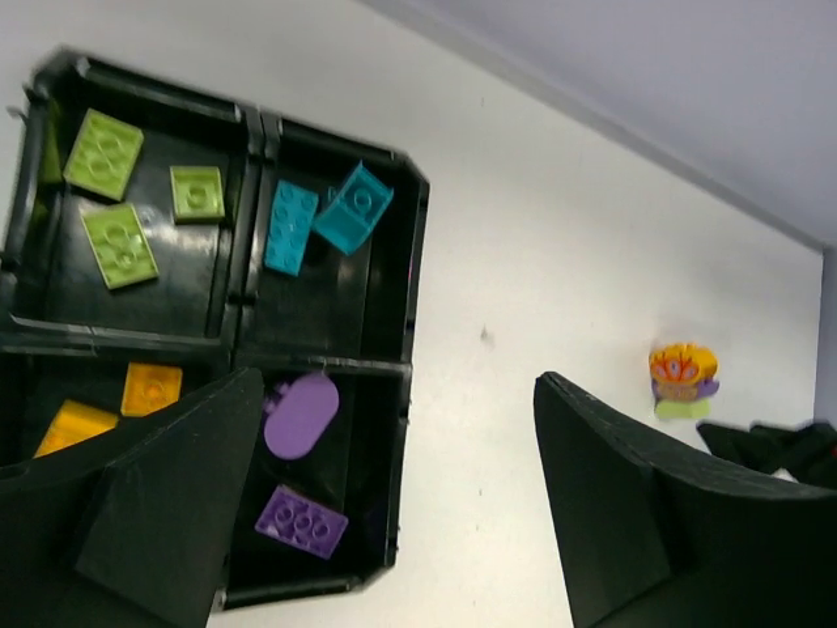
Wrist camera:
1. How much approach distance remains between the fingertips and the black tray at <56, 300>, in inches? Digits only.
5.2
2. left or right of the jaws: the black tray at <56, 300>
left
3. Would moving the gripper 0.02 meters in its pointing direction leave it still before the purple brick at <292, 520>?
yep
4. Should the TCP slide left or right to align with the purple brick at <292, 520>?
left
